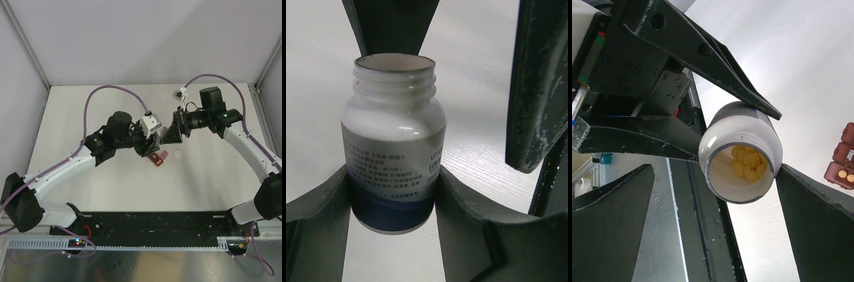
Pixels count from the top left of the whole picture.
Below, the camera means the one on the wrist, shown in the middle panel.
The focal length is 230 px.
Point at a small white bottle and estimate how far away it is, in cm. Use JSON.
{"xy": [393, 135], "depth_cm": 9.4}
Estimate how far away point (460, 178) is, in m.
0.35
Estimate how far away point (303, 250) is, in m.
0.07
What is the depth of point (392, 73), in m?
0.09
